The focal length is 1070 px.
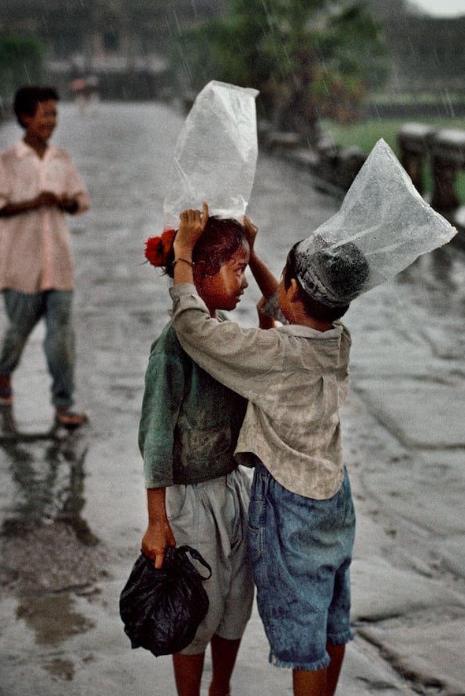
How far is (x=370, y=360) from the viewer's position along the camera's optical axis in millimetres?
6129

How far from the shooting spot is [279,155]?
58.7 ft

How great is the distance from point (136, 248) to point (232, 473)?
24.2 ft

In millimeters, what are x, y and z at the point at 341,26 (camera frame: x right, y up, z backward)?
(1889, 5558, -18602)

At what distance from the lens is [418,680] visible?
279 centimetres

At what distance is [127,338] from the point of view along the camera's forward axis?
6.53 meters

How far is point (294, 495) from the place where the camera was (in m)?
2.33

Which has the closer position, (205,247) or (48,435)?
(205,247)

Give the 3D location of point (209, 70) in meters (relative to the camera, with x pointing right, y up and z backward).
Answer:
(-0.82, 9.80, -38.02)

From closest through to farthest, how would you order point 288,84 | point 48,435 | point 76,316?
point 48,435, point 76,316, point 288,84

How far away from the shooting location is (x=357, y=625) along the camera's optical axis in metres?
3.11

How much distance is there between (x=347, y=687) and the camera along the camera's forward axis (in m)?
2.77

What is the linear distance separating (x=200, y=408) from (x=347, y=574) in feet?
1.69

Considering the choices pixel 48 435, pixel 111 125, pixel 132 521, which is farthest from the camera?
pixel 111 125

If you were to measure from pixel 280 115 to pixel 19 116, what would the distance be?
52.3 ft

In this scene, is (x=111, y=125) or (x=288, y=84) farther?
(x=111, y=125)

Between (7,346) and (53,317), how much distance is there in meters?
0.32

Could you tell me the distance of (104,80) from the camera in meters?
59.4

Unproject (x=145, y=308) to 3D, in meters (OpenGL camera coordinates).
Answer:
(-0.60, 0.28, -7.42)

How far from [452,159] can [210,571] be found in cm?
816

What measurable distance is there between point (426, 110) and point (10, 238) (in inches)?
1674

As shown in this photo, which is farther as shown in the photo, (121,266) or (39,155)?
(121,266)

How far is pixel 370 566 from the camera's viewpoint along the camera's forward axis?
3487mm
